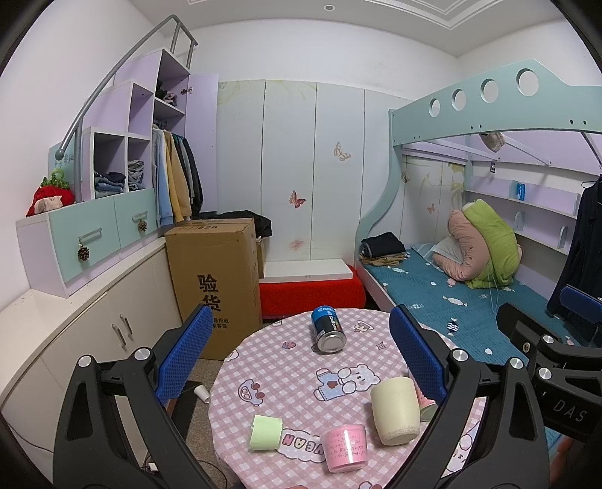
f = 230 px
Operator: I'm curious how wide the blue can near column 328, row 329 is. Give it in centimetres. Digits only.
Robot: 5.9
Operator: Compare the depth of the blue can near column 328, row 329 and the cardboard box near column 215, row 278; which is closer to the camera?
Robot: blue can
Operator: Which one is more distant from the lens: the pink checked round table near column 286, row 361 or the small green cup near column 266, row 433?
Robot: pink checked round table
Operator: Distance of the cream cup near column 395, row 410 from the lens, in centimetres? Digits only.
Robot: 25.5
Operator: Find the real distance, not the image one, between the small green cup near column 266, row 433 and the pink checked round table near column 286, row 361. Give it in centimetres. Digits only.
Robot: 21.5
